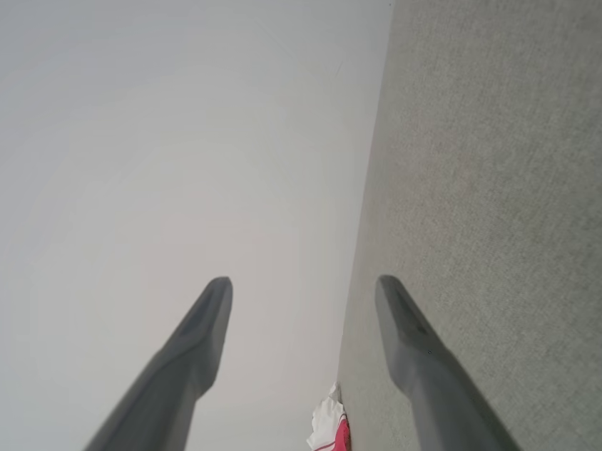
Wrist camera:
Q1. Is the spot at pixel (13, 322) more distant from the camera than 90 centimeters? Answer yes or no.
A1. No.

Q2. Is the spot at pixel (83, 417) more distant from the camera than 30 centimeters? Answer yes or no.
A2. Yes.

Q3. Is the spot at pixel (303, 207) more distant from the camera than 100 centimeters? Answer yes or no.
A3. No.

